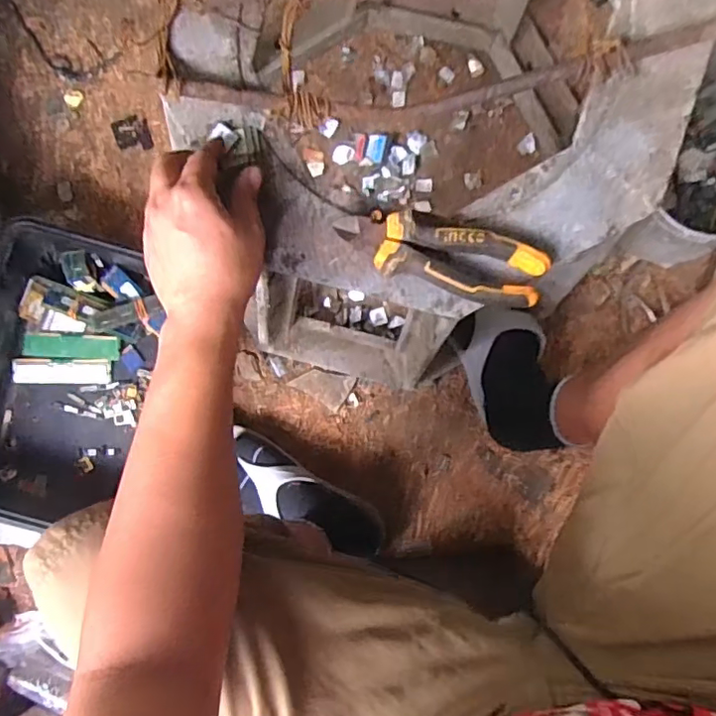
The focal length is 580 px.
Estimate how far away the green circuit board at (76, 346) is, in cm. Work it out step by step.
Opposite edges: (22, 344), (121, 348)
Real size ≈ 13.6 cm
Apparent size = √((121 − 22)² + (348 − 344)²) = 99 px
Depth = focal length × real size / apparent size = 580 × 13.6 / 99 = 79.7 cm
